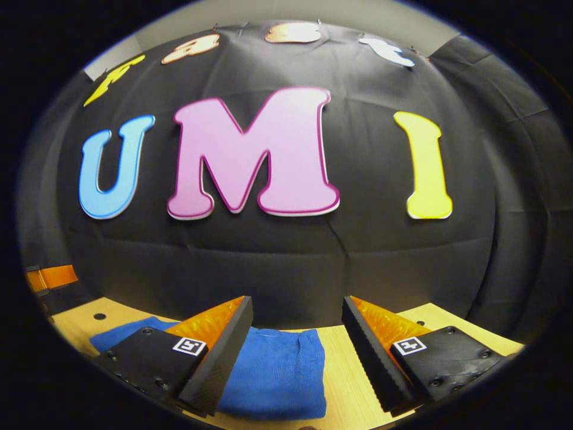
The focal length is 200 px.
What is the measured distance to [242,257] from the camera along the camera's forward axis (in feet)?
1.16

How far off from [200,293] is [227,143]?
36.1 cm

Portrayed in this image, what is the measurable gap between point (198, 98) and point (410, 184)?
0.52m

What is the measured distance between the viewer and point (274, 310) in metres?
0.37

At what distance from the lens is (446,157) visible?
1.107ft

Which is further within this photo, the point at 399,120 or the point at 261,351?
the point at 399,120

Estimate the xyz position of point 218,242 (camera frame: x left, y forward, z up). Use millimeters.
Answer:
(131, 350, -60)

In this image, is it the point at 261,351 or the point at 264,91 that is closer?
the point at 261,351

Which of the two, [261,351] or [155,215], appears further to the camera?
[155,215]

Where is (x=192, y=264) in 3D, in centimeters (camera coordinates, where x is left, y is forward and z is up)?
(19.8, 35.5, -11.5)

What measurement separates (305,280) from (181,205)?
300 millimetres

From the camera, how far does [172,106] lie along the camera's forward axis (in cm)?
33.0

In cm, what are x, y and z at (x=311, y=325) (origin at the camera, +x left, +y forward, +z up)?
(-5.4, 37.4, -29.0)

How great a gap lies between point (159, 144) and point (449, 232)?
72.0cm

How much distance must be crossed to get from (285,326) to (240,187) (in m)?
0.36

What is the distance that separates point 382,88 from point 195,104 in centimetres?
45.4

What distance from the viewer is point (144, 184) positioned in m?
0.33

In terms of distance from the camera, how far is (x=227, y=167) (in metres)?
0.33

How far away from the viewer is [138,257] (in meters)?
0.35

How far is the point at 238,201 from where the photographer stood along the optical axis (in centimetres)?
33.9

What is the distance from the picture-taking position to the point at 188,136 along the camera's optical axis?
32.9cm
